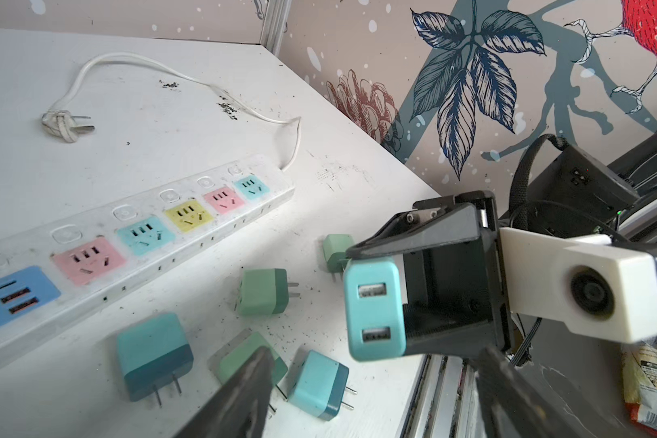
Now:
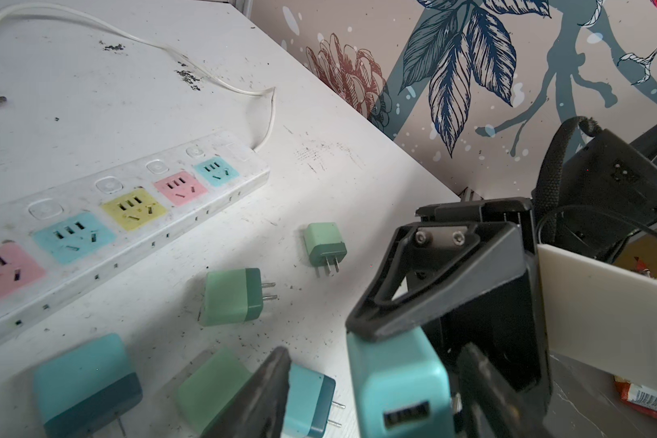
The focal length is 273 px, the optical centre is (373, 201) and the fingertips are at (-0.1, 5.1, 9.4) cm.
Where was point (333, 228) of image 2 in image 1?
[348, 239]
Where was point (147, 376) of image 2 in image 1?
[195, 351]
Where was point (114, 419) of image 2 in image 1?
[173, 381]
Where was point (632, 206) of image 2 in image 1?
[590, 205]
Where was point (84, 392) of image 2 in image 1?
[153, 354]
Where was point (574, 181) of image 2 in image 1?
[546, 188]
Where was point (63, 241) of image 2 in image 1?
[137, 238]
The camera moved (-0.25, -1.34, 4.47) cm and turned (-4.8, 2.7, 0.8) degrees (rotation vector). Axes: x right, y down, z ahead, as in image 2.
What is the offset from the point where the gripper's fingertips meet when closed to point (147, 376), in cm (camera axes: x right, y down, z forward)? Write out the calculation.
In image 1: (195, 351)
Lens distortion: small
Corrected for the turn = (195, 351) rotated by (4.8, -2.7, -0.8) degrees = (186, 329)
Shift in y = 329 - 376 = -47 px
Pixels from centre = 329 - 201 = 128 px
Depth = (focal length * move down - pixels from centre * move ahead) / shift = (273 * (-1.34) - 128 * 4.47) / (-47) = (-365.82 - 572.16) / (-47) = -937.98 / (-47) = 20.0 cm
Right of the camera ~ -16.6 cm
Down from the camera ~ 12.0 cm
From the fingertips = (right, down, depth) - fingertips = (-16.6, 12.0, 20.0) - (-0.1, 5.1, 9.4) = (-16.5, 6.9, 10.6) cm
Would closing now pinch that exact spot? no
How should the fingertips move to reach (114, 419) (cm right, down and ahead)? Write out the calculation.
In image 1: (173, 381)
Lens distortion: small
Corrected for the turn = (173, 381) rotated by (4.8, -2.7, -0.8) degrees = (166, 358)
Shift in y = 358 - 419 = -61 px
Pixels from centre = 358 - 201 = 157 px
Depth = (focal length * move down - pixels from centre * move ahead) / shift = (273 * (-1.34) - 157 * 4.47) / (-61) = (-365.82 - 701.79) / (-61) = -1067.61 / (-61) = 17.5 cm
Right of the camera ~ -16.6 cm
Down from the camera ~ 13.1 cm
From the fingertips = (right, down, depth) - fingertips = (-16.6, 13.1, 17.5) - (-0.1, 5.1, 9.4) = (-16.5, 8.0, 8.1) cm
Would closing now pinch that exact spot? no
